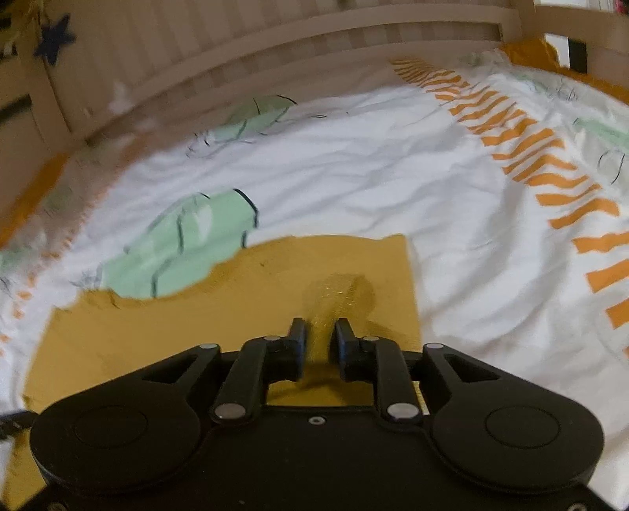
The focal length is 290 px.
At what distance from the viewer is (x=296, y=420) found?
0.056 meters

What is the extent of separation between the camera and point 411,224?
0.694ft

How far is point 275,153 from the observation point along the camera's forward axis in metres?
0.367

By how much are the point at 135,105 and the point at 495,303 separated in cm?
114.9

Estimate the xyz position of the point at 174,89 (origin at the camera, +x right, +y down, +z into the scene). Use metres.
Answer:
(-0.497, -0.580, 0.803)

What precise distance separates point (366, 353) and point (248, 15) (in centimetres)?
99.2

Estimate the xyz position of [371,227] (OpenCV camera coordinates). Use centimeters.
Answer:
(4.0, -2.3, 21.8)

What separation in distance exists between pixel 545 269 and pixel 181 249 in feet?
1.045

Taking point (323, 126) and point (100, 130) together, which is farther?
point (100, 130)

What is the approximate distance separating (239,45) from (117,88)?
511 millimetres

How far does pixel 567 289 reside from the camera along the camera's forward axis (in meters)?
0.129

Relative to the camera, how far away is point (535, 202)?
0.604ft

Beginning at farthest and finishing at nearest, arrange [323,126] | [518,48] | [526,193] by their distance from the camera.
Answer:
[518,48] > [323,126] > [526,193]

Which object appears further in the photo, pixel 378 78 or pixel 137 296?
pixel 378 78

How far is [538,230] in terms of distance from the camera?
0.168 metres

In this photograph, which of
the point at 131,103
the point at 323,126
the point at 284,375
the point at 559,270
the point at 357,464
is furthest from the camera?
the point at 131,103

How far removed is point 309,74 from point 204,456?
0.886 m

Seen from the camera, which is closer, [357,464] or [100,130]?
[357,464]

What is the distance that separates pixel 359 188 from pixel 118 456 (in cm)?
25.5

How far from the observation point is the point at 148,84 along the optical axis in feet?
2.467

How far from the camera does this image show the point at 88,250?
349 mm

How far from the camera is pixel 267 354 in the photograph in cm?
8.9

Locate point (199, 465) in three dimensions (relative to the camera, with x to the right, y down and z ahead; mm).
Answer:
(-21, 37, 40)
